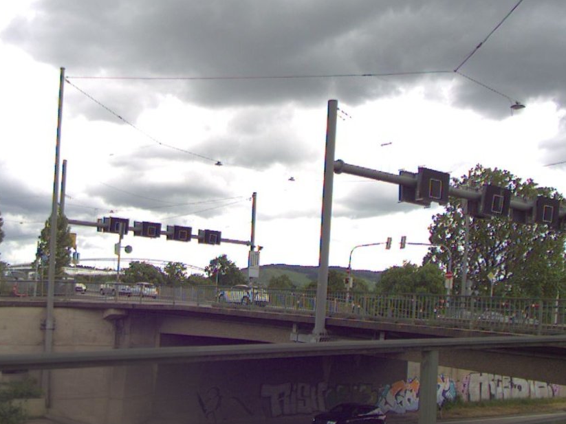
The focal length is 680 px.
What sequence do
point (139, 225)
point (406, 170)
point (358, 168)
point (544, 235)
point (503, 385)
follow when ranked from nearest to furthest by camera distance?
point (358, 168) < point (406, 170) < point (139, 225) < point (503, 385) < point (544, 235)

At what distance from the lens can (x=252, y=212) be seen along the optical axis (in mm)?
65000

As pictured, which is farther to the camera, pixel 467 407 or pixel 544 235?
pixel 544 235

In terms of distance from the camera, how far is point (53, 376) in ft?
110

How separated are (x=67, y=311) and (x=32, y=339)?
7.69ft

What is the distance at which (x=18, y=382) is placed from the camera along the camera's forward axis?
32.1m

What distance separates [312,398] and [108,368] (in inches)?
599

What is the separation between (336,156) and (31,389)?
1919 centimetres

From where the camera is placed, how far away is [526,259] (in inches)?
3332

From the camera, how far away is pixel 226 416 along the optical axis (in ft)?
131

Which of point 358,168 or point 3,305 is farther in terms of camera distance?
point 3,305

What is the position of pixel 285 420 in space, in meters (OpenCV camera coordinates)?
(0.17, 12.11, 40.72)

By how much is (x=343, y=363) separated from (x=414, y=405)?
8.29 metres

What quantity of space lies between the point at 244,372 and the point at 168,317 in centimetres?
730

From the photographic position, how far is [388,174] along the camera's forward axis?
93.0 feet

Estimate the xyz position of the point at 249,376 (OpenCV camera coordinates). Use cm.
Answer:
(-208, 977, 4140)

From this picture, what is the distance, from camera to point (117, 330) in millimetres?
36084

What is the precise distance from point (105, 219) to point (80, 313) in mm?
20868

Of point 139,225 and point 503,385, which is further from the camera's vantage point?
point 503,385

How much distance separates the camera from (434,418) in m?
47.1

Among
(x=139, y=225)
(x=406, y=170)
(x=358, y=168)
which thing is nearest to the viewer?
(x=358, y=168)

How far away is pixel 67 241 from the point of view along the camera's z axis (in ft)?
171

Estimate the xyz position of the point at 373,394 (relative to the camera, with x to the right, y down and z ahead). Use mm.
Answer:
(6342, 12474, 48839)
